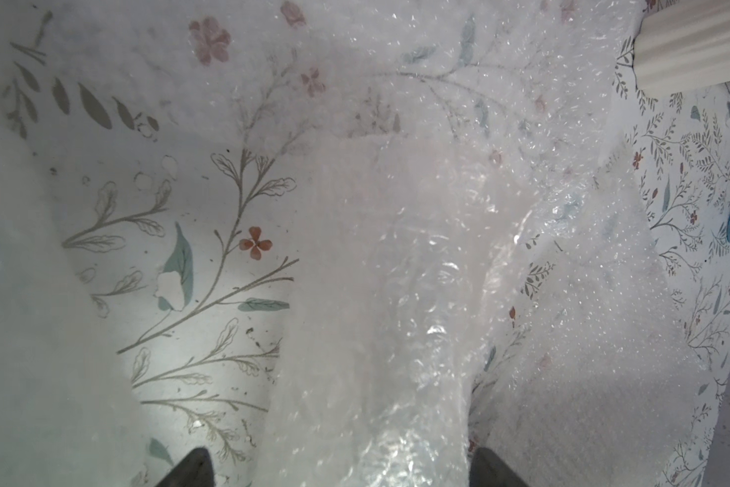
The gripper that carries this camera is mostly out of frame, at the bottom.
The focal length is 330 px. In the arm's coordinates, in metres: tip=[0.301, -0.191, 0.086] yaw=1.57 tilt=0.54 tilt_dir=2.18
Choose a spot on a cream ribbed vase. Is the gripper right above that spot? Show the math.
Cream ribbed vase: pixel (697, 59)
Spot straight below the gripper: (275, 360)
Gap right in the image ≈ 0.291 m
Gap up in the image ≈ 0.165 m
Image right, in the arm's axes = (cos(yaw), sin(yaw)) = (cos(1.57), sin(1.57)) = (0.001, 1.000)
Image up, in the arm's axes = (-sin(yaw), cos(yaw)) = (-1.000, 0.001)
Move = gap right × image right + gap up × image up = 0.291 × (0.001, 1.000) + 0.165 × (-1.000, 0.001) = (-0.165, 0.291) m
Target = tip + move = (0.301, -0.191) + (-0.165, 0.291) = (0.136, 0.100) m
Distance to move = √((-0.165)² + 0.291²) = 0.335 m
Lined up (within 0.02 m)? 0.335 ≥ 0.02, so no
